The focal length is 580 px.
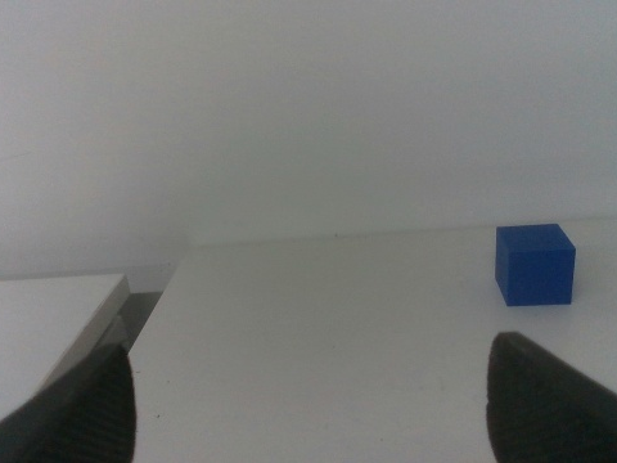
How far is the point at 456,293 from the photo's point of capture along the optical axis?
51.4cm

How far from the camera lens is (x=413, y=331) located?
47.1 cm

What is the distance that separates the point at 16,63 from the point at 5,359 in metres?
0.302

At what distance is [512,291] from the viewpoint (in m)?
0.482

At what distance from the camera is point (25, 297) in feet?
1.953

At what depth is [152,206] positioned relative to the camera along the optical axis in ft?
2.133

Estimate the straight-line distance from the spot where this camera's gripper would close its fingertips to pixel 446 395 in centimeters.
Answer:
30.6

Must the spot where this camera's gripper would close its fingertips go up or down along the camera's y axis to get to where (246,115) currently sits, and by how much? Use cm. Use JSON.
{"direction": "up", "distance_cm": 15.0}

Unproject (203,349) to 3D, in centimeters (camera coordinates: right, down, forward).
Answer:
(-8.6, 9.7, 47.8)

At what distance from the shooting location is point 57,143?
24.66 inches

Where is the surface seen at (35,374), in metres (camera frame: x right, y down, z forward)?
(-0.221, 0.116, 0.469)

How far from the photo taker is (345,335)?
0.475 meters

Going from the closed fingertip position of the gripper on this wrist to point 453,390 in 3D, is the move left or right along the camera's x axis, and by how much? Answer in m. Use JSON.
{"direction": "right", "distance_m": 0.098}

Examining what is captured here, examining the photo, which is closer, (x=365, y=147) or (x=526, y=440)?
(x=526, y=440)

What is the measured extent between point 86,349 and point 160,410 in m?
0.148

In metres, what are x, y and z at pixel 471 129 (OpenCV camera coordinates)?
(0.164, -0.103, 0.594)

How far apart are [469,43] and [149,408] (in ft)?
1.418

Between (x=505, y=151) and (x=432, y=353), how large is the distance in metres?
0.259

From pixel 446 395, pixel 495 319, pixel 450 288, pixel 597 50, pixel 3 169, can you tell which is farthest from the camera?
pixel 3 169

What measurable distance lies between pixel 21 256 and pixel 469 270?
51.0 centimetres

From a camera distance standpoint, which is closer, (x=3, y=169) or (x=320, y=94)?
(x=320, y=94)

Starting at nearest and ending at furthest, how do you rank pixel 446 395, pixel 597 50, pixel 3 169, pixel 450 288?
1. pixel 446 395
2. pixel 450 288
3. pixel 597 50
4. pixel 3 169

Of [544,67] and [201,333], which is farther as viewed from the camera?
[544,67]

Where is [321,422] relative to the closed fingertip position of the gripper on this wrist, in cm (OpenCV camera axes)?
(0.7, 9.8, 26.8)

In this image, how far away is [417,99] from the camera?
58.5 centimetres

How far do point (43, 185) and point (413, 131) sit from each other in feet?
1.345

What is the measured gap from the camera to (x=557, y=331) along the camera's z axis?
450 millimetres
